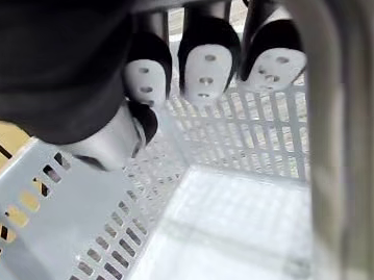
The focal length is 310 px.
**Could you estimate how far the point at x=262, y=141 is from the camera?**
About 34.3cm.

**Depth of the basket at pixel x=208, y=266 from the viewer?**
That's 34.2cm.

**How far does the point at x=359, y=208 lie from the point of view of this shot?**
It's roughly 5.8cm from the lens.

